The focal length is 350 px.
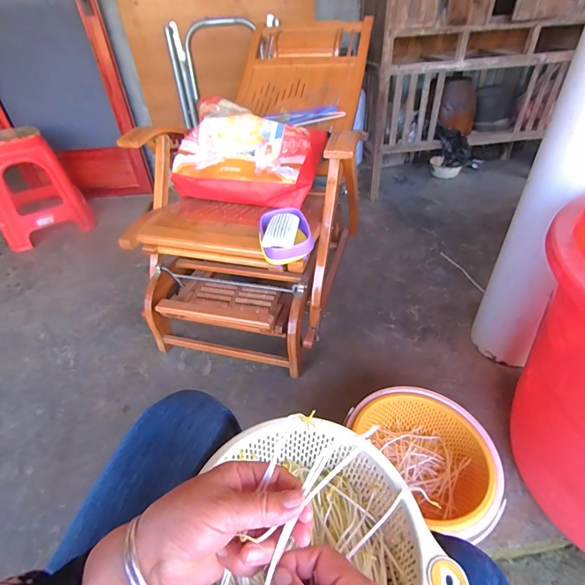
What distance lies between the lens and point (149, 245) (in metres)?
0.89

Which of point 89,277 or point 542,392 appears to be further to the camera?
point 89,277

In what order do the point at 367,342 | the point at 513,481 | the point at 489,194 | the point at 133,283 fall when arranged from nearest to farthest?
the point at 513,481 < the point at 367,342 < the point at 133,283 < the point at 489,194

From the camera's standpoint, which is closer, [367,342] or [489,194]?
[367,342]

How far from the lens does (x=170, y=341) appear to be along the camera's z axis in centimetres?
107.6

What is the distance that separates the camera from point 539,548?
2.336 feet

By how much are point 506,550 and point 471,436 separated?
0.25m

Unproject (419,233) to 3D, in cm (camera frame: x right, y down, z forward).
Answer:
(60.0, -27.6, 162.8)

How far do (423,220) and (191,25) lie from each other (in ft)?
4.67

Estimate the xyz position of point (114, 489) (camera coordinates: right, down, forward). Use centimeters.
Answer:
(-19.2, 21.1, 37.2)

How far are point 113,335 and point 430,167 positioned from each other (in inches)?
78.84

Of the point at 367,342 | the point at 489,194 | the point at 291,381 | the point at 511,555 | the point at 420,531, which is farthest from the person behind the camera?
the point at 489,194

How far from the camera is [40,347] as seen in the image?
118.5cm

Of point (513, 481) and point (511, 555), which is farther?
point (513, 481)

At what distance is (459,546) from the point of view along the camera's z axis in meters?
0.39

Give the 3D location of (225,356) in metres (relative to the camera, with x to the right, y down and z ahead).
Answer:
(-0.208, 0.198, 1.073)

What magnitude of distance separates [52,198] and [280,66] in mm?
1698

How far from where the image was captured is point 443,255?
4.866ft

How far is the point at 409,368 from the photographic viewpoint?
1021 millimetres

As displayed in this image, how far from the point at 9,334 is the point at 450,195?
2.12 m

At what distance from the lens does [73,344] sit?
1.19 meters

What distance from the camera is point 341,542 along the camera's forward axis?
1.283ft

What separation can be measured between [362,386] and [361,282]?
518 mm
